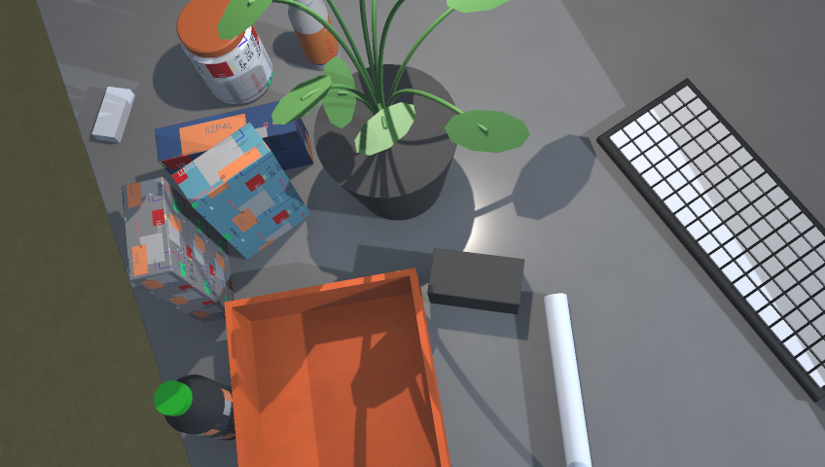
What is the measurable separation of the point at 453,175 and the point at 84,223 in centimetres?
129.7

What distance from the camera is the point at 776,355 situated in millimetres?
805

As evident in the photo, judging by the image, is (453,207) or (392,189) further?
(453,207)

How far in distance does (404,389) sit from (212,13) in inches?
18.16

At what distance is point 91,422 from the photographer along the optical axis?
173.4 cm

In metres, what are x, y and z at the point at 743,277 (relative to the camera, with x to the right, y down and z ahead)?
(0.350, 0.047, 0.822)

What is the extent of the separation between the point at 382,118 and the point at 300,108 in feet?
0.229

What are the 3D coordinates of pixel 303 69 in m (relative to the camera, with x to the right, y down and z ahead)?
(-0.136, -0.203, 0.965)

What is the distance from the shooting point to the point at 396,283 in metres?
0.815

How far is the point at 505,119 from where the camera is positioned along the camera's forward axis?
0.580 meters

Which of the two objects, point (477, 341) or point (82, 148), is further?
point (82, 148)

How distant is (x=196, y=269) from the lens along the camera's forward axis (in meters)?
0.762

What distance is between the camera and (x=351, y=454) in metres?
0.814

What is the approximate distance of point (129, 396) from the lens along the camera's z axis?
5.726ft

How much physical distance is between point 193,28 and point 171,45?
0.156 m

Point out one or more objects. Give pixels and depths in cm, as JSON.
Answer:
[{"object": "block", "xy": [114, 114], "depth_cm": 94.9}, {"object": "box", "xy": [476, 280], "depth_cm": 81.2}]

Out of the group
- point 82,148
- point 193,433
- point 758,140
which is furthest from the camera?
point 82,148

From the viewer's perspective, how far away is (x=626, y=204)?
875 millimetres
